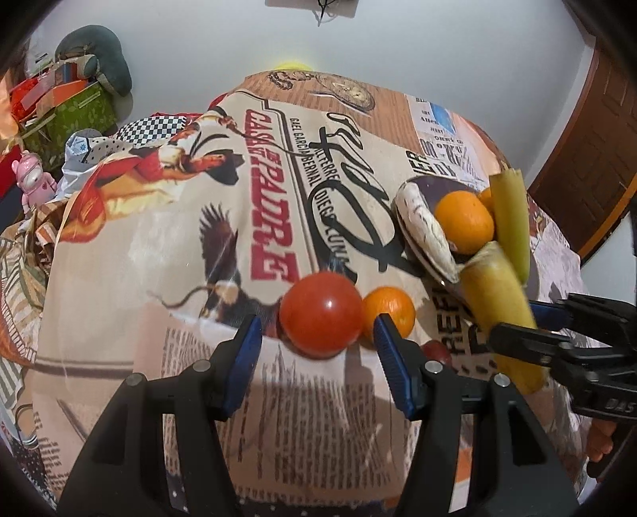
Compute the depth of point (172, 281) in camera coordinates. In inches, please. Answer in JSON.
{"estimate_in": 5.5}

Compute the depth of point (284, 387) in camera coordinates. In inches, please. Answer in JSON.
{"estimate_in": 4.5}

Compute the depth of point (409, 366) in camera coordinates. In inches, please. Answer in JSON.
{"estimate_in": 3.0}

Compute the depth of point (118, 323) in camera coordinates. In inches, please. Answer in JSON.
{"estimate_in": 4.5}

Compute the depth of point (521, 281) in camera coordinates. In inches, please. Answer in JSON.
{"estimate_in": 6.8}

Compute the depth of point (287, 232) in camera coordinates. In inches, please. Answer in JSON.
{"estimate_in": 7.4}

